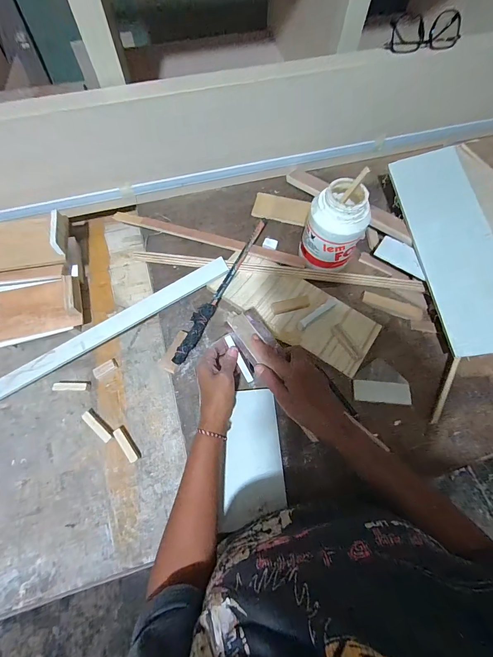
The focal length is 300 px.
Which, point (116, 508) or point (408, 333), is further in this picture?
point (408, 333)

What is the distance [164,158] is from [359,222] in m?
0.543

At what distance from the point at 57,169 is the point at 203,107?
373mm

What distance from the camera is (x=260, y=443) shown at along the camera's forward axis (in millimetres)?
448

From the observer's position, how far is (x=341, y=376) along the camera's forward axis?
48.8cm

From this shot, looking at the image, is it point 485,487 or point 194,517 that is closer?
point 194,517

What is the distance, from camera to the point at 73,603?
1088mm

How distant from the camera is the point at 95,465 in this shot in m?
0.489

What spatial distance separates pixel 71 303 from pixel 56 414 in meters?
0.198

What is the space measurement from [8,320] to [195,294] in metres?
0.342

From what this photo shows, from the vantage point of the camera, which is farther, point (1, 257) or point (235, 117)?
point (235, 117)

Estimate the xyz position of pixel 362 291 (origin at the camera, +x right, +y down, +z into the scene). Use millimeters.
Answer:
(217, -69, 556)

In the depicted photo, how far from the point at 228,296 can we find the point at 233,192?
0.277m

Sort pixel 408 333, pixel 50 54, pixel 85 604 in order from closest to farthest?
pixel 408 333, pixel 85 604, pixel 50 54

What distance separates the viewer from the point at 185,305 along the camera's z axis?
1.808 feet

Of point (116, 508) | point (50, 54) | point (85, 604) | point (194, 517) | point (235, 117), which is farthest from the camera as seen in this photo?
point (50, 54)

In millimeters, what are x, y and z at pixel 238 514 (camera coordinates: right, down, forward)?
(-11, 257, 410)

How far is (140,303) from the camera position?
528 millimetres

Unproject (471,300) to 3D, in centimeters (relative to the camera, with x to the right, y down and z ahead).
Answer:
(40.6, -5.1, 53.5)

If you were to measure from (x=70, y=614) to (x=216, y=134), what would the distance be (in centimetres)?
165.3

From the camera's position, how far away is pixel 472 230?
0.538 metres

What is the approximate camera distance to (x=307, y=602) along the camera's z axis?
8.80 inches

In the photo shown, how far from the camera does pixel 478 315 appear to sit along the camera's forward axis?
526 mm
